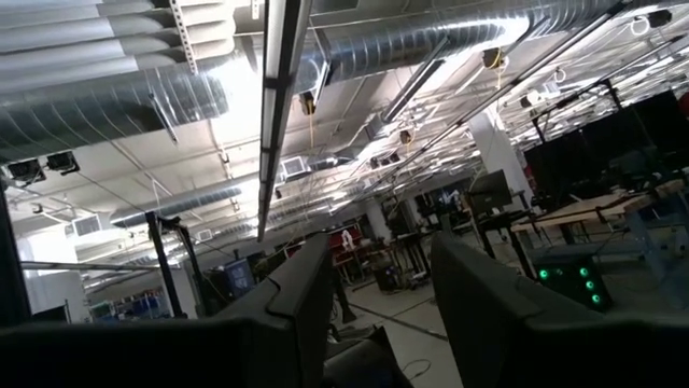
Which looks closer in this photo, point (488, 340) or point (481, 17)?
point (488, 340)

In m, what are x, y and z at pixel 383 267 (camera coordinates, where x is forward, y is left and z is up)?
(5.580, -0.655, -1.211)

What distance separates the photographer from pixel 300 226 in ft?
18.40

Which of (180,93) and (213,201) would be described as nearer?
(180,93)

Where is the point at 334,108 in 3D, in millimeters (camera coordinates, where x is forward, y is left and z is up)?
(4271, 105, 1024)

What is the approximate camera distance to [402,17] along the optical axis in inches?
116.85

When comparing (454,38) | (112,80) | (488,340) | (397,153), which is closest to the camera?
(488,340)

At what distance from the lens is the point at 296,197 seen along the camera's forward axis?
18.535ft

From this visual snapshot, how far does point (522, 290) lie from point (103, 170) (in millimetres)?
4421

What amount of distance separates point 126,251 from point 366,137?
3.81 metres

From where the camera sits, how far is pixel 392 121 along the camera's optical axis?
4.72 m

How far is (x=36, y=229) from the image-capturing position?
421.8 centimetres

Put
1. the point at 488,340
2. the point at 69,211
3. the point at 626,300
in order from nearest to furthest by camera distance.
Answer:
the point at 488,340 < the point at 626,300 < the point at 69,211

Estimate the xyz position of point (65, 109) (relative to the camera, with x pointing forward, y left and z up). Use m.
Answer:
(2.139, 1.721, 0.511)

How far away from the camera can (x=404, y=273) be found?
5554 millimetres

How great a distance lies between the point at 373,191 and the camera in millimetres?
5830

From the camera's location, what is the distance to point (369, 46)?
288.2cm

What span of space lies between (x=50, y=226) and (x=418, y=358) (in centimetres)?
463.5

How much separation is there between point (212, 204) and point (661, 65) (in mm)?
6474

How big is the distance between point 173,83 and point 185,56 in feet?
0.98

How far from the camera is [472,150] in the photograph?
232.61 inches

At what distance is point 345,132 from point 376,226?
1682 mm

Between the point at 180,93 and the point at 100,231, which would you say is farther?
the point at 100,231
